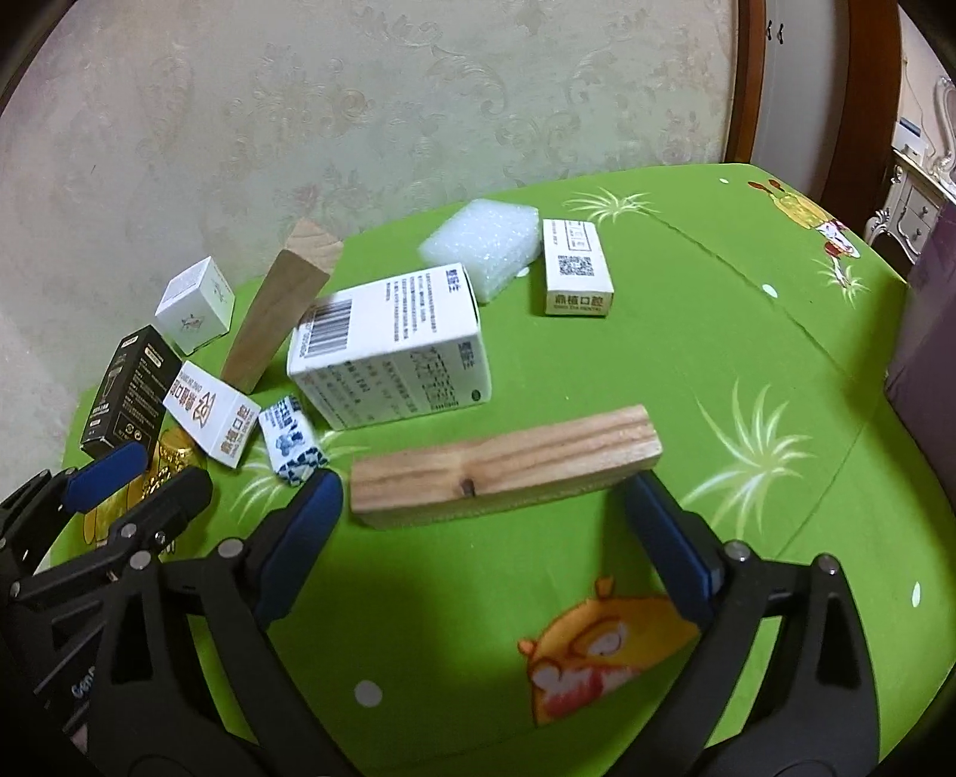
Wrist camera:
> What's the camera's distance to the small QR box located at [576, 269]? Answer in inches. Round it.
6 inches.
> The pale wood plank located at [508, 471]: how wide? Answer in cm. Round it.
2 centimeters.
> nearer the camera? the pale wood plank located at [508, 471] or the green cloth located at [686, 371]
The pale wood plank.
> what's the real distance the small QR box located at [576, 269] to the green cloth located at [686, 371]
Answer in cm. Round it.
7 centimeters.
